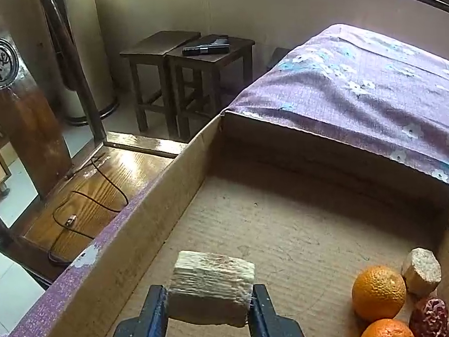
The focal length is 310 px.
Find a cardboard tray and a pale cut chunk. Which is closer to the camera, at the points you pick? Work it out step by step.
Cardboard tray: at (307, 206), depth ≈ 21.7 cm
Pale cut chunk: at (210, 287), depth ≈ 10.6 cm
Comparison: 10.6 < 21.7
Closer to the camera: pale cut chunk
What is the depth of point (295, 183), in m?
0.231
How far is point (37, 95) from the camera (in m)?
0.540
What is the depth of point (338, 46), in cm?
46.1
